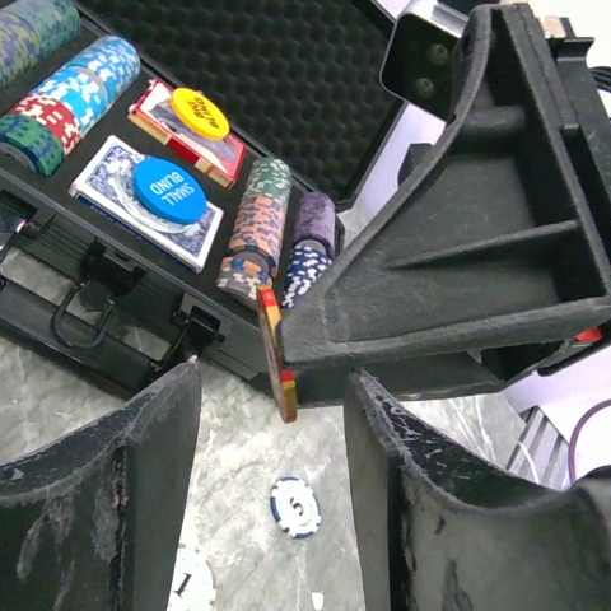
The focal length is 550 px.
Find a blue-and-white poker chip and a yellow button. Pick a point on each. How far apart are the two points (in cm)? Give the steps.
Blue-and-white poker chip: at (295, 505), depth ≈ 35.9 cm
Yellow button: at (197, 113), depth ≈ 41.6 cm
Offset in the image plane ≈ 28.6 cm
Depth offset = 41.6 - 35.9 = 5.7 cm
Straight-line distance = √(offset in the image plane² + depth offset²) = √(28.6² + 5.7²) = 29.2 cm
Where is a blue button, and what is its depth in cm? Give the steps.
Position in the image: (168, 191)
Edge pixels: (135, 170), (202, 214)
Size in the image = √((202 - 135)² + (214 - 170)²) = 80 px
True size ≈ 4.8 cm
Distance from the camera = focal length × true size / size in the image = 550 × 4.8 / 80 = 33.0 cm
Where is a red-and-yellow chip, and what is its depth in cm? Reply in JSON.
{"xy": [284, 385], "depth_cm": 14.8}
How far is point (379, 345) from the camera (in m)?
0.14
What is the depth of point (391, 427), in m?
0.10
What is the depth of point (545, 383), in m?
0.70
